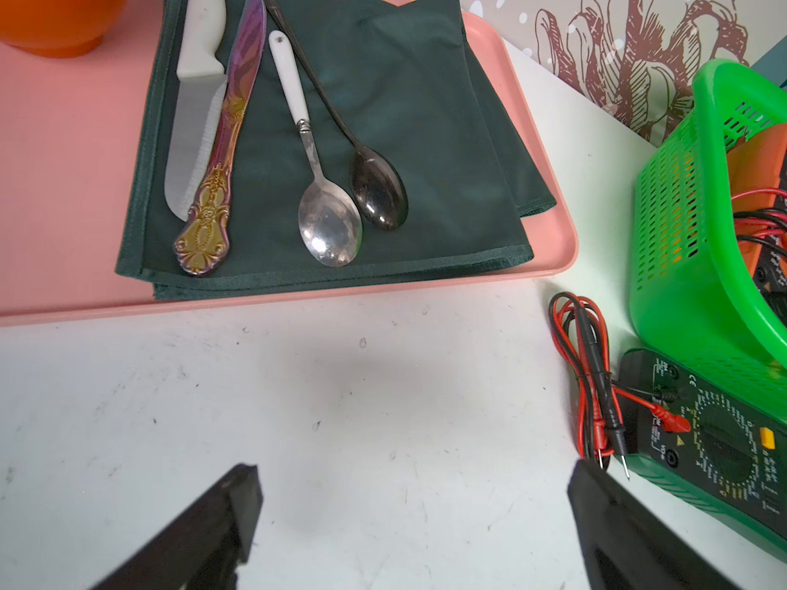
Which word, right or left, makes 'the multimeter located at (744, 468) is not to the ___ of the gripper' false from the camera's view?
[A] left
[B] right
[B]

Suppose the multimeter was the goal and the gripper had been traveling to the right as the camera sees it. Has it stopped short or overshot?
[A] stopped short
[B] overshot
[A]

